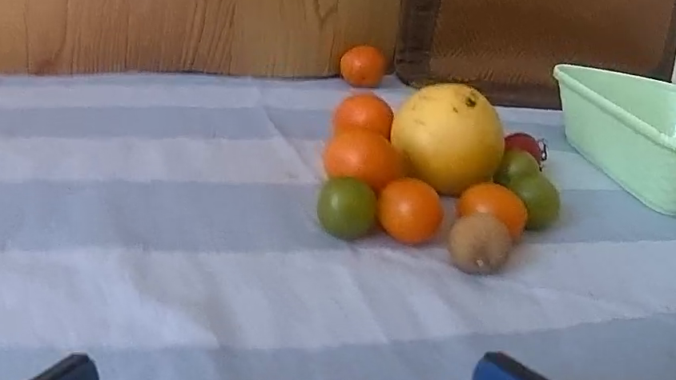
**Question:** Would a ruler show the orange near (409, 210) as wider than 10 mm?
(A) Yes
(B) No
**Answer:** A

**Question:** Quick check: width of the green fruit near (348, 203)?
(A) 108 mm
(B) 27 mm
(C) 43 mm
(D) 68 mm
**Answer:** B

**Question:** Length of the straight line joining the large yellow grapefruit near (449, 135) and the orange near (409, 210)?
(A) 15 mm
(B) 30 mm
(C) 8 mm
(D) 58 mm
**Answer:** D

